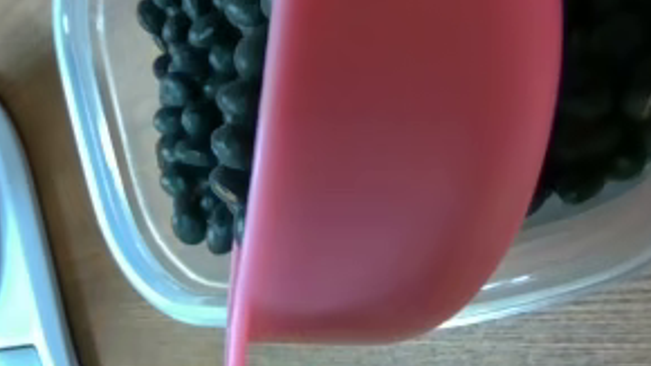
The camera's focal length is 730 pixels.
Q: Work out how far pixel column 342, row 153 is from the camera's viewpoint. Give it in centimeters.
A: Roughly 8.5 cm
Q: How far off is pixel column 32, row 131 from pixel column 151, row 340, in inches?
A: Roughly 5.2 in
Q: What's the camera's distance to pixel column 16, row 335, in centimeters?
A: Roughly 36.1 cm
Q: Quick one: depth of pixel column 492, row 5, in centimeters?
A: Roughly 8.6 cm
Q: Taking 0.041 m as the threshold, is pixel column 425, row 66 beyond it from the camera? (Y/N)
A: Y
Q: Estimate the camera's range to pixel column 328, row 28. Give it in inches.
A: Roughly 3.2 in
